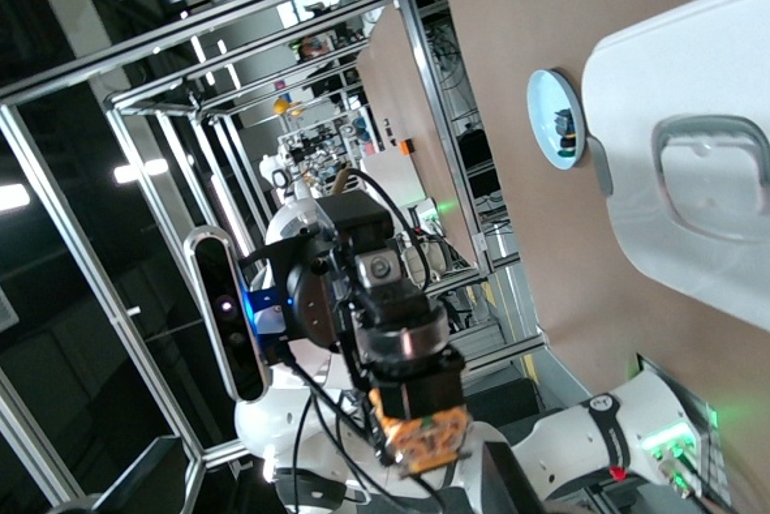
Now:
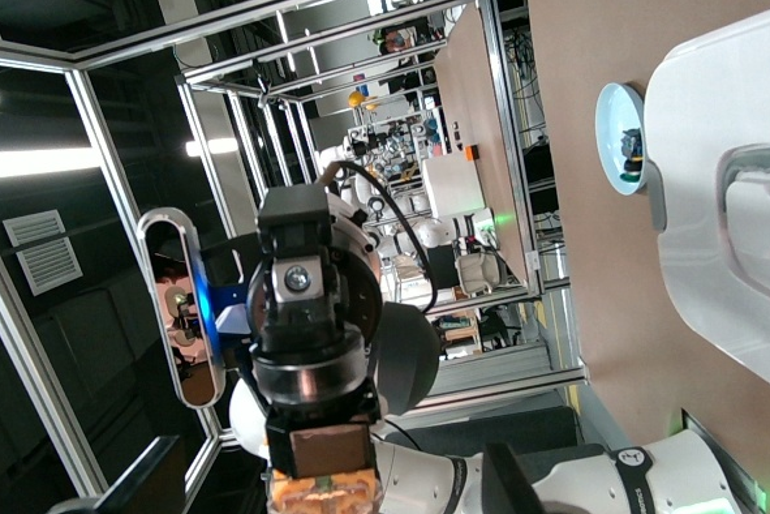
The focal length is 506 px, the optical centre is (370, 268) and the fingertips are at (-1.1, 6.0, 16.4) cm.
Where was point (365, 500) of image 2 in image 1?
[458, 431]
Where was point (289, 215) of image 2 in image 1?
[361, 218]
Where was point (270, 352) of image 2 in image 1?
[382, 323]
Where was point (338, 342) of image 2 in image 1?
[428, 311]
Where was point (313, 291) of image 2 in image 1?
[394, 275]
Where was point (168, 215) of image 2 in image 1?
[209, 232]
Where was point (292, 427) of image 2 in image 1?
[402, 380]
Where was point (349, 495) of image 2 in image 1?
[447, 429]
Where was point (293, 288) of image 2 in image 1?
[377, 275]
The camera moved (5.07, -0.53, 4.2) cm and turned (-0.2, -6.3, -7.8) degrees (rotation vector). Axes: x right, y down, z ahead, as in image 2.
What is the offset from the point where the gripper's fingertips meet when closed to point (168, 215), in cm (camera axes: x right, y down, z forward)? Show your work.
Same point in image 1: (209, 232)
Lens distortion: small
Without the rotation = (209, 232) rotated by (0.2, 6.3, 7.8) degrees = (274, 214)
Disparity in x = 274 - 168 = 106 px
Pixels from centre = 274 - 370 = -96 px
Depth = (focal length · move right - pixels from centre · move ahead) / disparity = (506 · 5.07 - (-96) · 4.2) / 106 = (2565.42 - (-403.2)) / 106 = 2968.62 / 106 = 28.0 cm
Right of the camera = (x - centre x) · depth / focal length = (168 - 370) · 28.0 / 506 = -11.2 cm
Down from the camera = (y - centre y) · depth / focal length = (215 - 268) · 28.0 / 506 = -2.9 cm
Offset = (right, down, depth) - fingertips = (-11.2, -2.9, 28.0) - (-1.1, 6.0, 16.4) = (-10.1, -8.9, 11.6) cm
If I closed now, would that point be between the fingertips? no
